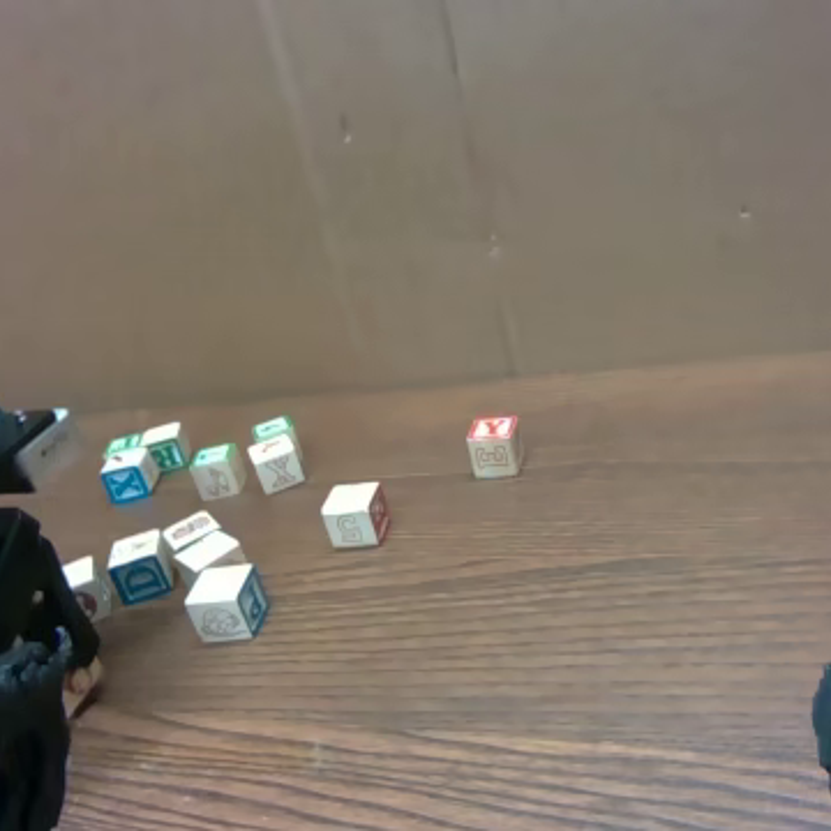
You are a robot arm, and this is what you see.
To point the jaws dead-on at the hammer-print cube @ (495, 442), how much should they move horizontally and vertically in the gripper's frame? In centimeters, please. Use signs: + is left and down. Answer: -2.1, 15.2
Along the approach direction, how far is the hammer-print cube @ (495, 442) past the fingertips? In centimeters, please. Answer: 37.1
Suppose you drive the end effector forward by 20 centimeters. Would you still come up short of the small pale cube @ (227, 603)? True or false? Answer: True.
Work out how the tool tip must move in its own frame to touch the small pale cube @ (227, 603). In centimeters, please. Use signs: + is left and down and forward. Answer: 12.4, 18.4, 24.4
